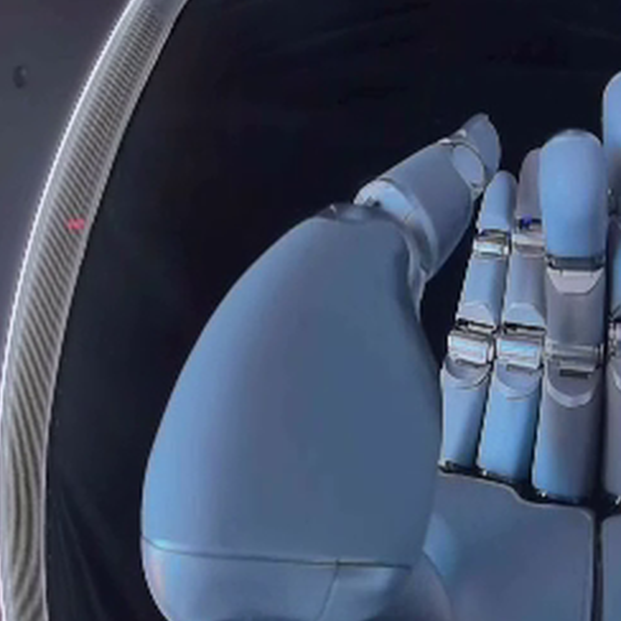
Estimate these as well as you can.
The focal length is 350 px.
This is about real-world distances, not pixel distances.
The direct distance between the point at (377,41) and the point at (227,197) works out to 45.3 cm.
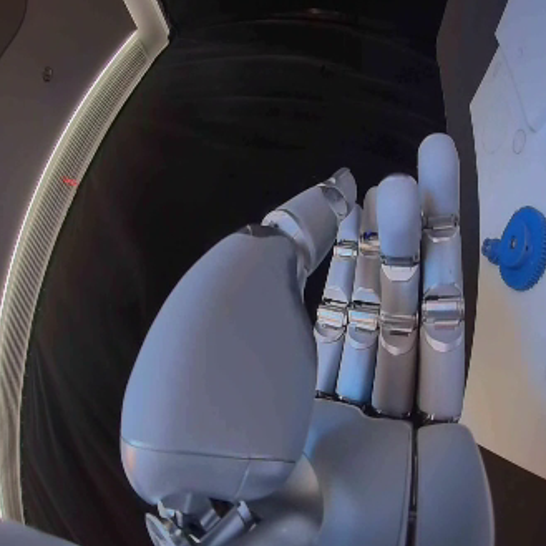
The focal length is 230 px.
The direct distance between the point at (495,258) and the point at (151,244) works out to 86.0 cm.
